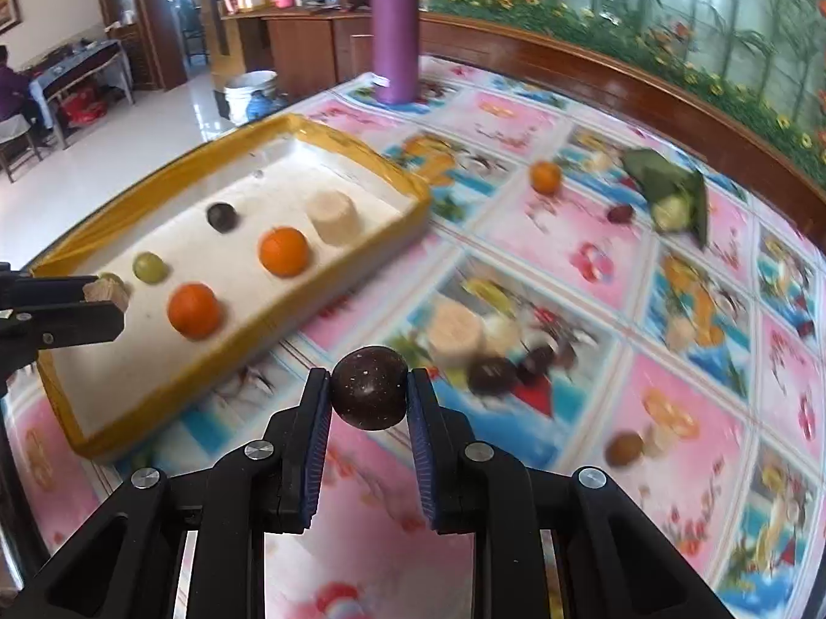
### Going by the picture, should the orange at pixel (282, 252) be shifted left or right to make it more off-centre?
Left

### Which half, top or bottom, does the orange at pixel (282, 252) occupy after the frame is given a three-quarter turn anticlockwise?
Top

